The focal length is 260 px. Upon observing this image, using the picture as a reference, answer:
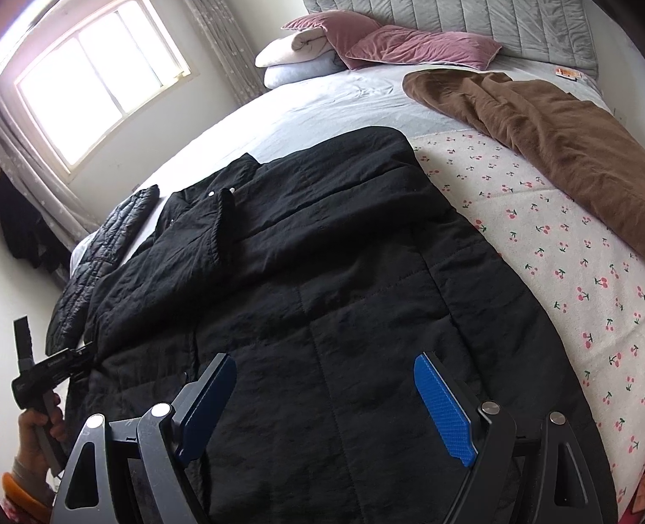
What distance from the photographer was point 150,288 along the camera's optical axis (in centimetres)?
25.0

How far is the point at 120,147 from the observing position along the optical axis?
148.5cm

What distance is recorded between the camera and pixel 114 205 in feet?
5.288

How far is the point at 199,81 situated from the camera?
5.572 feet

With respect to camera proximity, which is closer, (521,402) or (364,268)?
(521,402)

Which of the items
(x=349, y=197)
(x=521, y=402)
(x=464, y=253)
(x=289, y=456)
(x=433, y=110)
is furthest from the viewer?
(x=433, y=110)

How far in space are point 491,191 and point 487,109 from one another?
0.182 metres

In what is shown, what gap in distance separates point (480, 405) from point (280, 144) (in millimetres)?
586

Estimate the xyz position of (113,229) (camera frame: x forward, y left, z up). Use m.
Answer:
(0.565, 0.592, 0.109)

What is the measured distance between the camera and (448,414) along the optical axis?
7.1 cm

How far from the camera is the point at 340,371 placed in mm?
162

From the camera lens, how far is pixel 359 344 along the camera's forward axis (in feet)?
0.557

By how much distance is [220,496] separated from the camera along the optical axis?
0.117m

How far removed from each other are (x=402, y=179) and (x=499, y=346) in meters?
0.168

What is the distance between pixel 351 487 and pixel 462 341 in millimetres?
116

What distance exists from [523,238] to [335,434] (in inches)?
9.18

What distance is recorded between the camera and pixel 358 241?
22.6 centimetres

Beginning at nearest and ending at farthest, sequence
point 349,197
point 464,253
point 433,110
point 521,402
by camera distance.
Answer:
1. point 521,402
2. point 464,253
3. point 349,197
4. point 433,110

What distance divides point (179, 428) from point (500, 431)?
0.096 metres

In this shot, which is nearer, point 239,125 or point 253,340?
point 253,340

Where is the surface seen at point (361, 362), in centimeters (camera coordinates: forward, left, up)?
(16.1, -2.6, -6.5)

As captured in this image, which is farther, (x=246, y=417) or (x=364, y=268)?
(x=364, y=268)

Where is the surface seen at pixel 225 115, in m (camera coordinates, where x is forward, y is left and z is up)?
(2.000, 0.872, 1.351)
